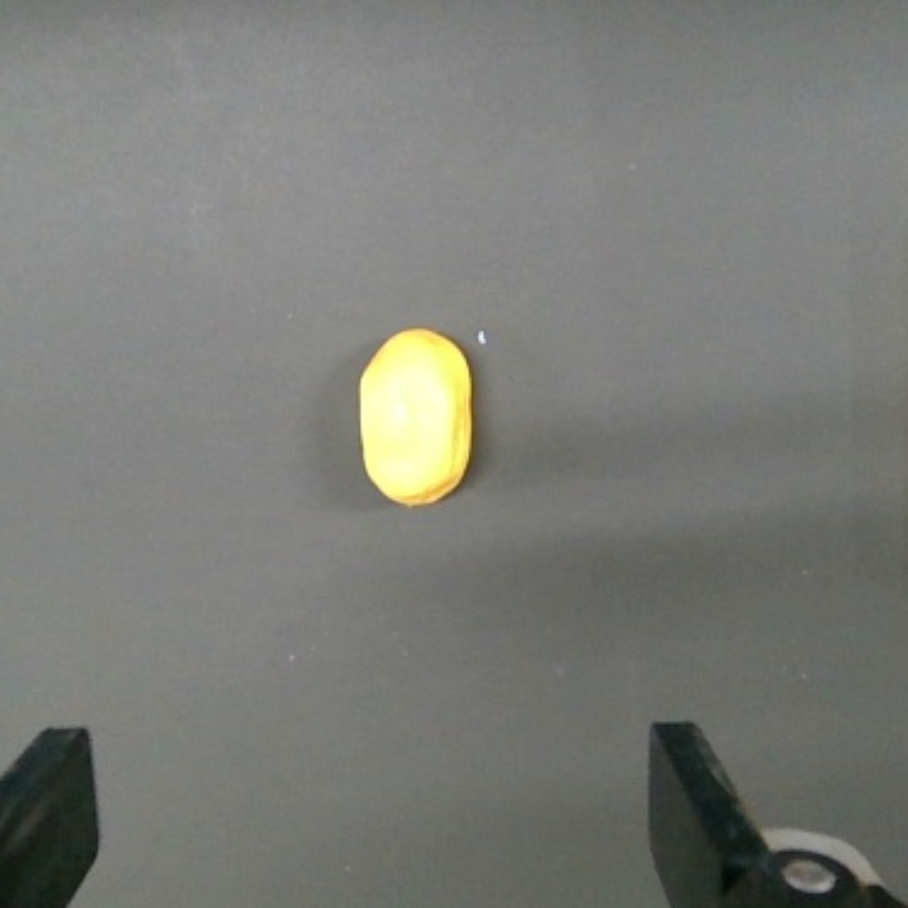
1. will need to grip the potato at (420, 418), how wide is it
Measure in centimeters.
The potato at (420, 418): about 5.9 cm.
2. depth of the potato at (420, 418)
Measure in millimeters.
489 mm, roughly.
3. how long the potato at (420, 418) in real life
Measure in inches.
close to 3.7 in
